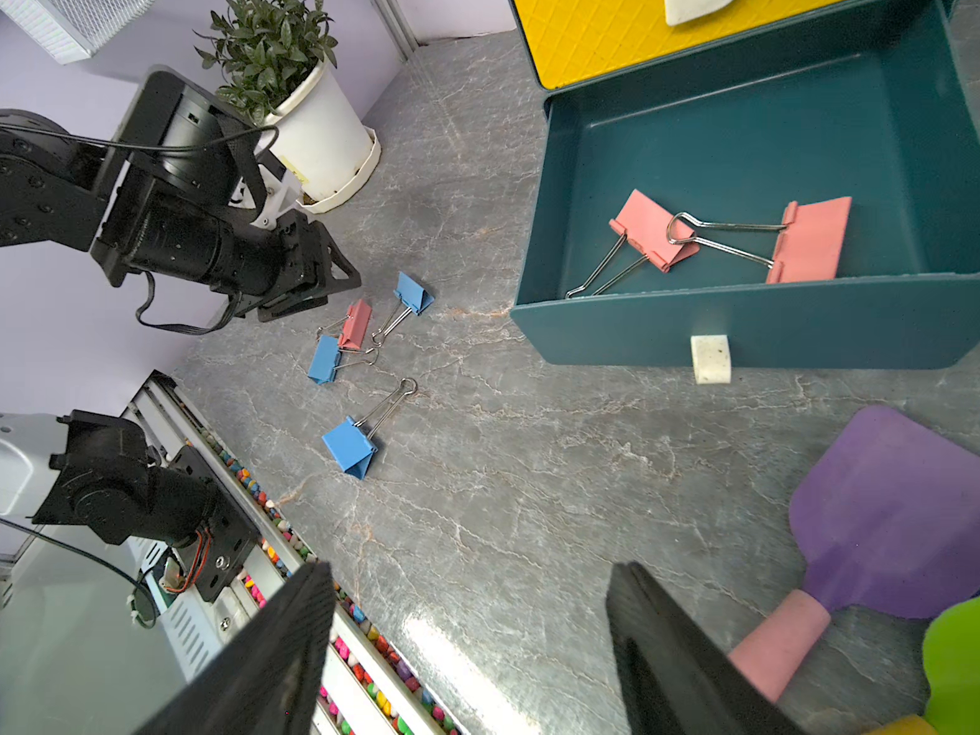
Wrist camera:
[request] Looking at this frame, how far are the fingertips from the purple shovel near 912,519 in inches? Tell me briefly.
[reply] 9.7 inches.
